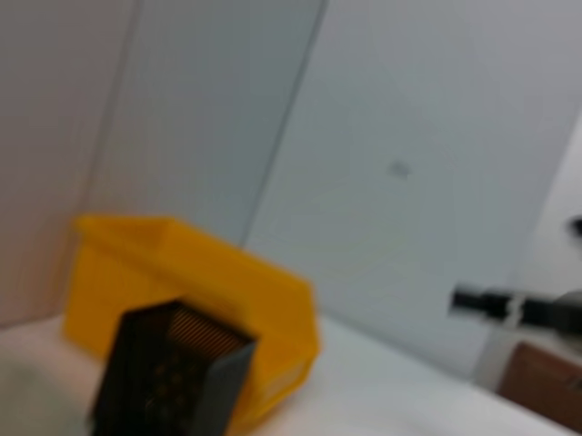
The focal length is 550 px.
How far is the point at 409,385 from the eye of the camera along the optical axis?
28.36 inches

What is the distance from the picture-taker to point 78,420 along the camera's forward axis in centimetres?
32.9

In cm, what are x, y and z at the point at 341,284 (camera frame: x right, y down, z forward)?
(9.1, 10.4, 89.5)

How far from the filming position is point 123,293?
0.482m

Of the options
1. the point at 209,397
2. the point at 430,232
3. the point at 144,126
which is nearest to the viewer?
the point at 209,397

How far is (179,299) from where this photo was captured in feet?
1.375

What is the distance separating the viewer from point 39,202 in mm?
481

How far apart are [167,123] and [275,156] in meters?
0.337

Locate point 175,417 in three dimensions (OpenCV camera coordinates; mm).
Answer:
(-67, 122, 344)

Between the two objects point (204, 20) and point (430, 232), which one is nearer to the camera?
point (204, 20)

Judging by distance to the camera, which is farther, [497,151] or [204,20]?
[497,151]

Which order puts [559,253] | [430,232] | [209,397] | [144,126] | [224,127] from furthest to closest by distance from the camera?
[559,253] > [430,232] > [224,127] > [144,126] > [209,397]

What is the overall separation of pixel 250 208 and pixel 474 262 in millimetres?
361

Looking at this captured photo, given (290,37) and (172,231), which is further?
(290,37)

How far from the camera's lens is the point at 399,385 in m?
0.708

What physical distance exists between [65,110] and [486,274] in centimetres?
61.5

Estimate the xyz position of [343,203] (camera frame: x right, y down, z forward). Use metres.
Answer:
(0.093, -0.029, 0.888)

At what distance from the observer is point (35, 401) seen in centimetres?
33.9

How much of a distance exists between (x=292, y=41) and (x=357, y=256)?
0.345 m

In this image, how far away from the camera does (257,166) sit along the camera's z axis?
87.9cm

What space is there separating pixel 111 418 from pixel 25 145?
0.225m

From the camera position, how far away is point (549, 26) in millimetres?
773

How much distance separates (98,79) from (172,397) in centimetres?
29.0
